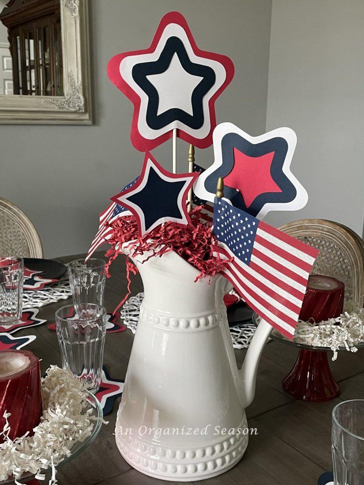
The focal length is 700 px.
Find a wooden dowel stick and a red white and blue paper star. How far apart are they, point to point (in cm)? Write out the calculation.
Wooden dowel stick: at (190, 171), depth ≈ 85.7 cm
Red white and blue paper star: at (171, 86), depth ≈ 84.2 cm
Difference across the image ≈ 10.4 cm
Depth difference = 85.7 - 84.2 = 1.5 cm
Distance = sqrt(difference across the image^2 + depth difference^2) = sqrt(10.4^2 + 1.5^2) = 10.5 cm
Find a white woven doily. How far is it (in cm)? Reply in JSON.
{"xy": [132, 319], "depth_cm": 123.1}
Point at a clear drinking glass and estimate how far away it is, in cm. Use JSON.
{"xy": [82, 341], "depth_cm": 96.1}
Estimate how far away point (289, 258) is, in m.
0.77
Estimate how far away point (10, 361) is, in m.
0.78
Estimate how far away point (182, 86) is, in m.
0.85
